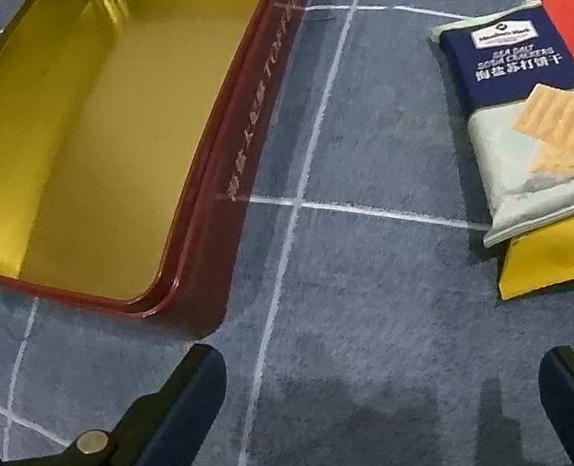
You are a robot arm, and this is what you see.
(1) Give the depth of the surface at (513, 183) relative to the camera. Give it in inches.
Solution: 5.5 inches
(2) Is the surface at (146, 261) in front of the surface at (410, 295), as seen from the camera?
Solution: no
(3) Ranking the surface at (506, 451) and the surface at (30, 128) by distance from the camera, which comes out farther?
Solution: the surface at (30, 128)
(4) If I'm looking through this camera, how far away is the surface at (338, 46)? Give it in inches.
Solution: 8.6 inches
